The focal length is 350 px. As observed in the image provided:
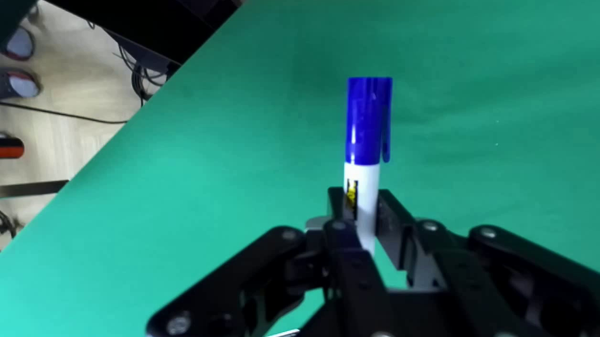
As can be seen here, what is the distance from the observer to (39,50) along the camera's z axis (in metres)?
1.336

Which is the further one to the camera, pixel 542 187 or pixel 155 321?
pixel 542 187

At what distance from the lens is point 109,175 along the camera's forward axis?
382 millimetres

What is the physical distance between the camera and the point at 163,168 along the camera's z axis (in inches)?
14.56

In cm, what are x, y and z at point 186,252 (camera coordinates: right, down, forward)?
(-12.0, 8.9, 37.1)

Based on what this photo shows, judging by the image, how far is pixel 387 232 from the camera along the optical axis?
6.01 inches

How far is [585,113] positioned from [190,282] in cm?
40.2

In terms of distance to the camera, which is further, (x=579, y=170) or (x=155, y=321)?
(x=579, y=170)

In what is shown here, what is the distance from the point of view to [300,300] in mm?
125

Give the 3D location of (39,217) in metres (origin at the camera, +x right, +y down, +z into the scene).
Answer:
(-0.298, 0.056, 0.401)

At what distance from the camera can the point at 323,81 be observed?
0.335 metres

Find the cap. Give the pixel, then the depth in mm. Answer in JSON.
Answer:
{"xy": [368, 120], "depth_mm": 149}

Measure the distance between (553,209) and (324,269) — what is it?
0.284 m

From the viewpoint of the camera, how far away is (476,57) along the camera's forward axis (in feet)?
1.018

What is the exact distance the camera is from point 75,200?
1.283 feet

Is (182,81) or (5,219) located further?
(5,219)

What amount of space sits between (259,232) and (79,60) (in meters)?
1.317

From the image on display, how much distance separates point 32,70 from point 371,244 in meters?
1.639
